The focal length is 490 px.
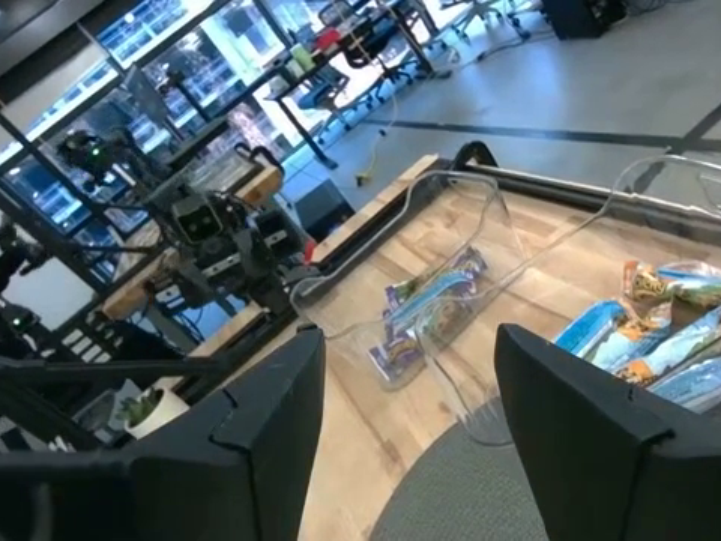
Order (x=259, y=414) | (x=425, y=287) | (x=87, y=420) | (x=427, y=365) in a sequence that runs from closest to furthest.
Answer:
1. (x=259, y=414)
2. (x=427, y=365)
3. (x=425, y=287)
4. (x=87, y=420)

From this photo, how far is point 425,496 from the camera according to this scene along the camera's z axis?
0.414 meters

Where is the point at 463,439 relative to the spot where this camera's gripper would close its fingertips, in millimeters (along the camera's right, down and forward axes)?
(78, 132, 325)

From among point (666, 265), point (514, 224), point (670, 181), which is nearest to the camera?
point (670, 181)

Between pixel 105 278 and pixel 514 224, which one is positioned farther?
pixel 105 278

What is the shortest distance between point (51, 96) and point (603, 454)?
14.411ft

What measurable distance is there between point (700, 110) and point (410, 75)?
9.377 ft

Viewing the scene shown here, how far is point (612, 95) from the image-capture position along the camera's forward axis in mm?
2503

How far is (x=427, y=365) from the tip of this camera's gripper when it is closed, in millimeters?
438

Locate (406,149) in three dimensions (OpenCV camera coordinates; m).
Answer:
(0.332, -0.869, 3.520)

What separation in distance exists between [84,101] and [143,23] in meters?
0.716

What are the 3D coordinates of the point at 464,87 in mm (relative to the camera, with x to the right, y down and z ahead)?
(860, -1499, 3995)

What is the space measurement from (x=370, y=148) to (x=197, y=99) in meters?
1.395

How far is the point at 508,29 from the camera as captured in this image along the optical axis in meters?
4.011

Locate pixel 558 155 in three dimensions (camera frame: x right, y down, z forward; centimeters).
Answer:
(97.6, -56.7, 238.5)

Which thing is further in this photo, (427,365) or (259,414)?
(427,365)

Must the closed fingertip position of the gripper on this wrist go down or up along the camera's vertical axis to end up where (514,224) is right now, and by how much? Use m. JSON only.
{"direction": "up", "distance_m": 0.078}

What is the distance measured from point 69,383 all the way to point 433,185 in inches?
25.20

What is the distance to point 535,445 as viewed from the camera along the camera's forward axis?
0.086m

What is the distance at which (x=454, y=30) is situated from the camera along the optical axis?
428.4cm

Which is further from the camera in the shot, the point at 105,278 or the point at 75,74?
the point at 75,74

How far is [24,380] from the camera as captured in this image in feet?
2.236

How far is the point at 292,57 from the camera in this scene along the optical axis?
3.884 meters

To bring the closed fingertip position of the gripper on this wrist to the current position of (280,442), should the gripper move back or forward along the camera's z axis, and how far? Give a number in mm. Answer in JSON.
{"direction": "back", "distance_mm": 37}

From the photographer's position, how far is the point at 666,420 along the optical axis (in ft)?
0.207

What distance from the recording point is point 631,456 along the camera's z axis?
0.060 meters

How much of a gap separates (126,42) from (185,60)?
41.5 centimetres
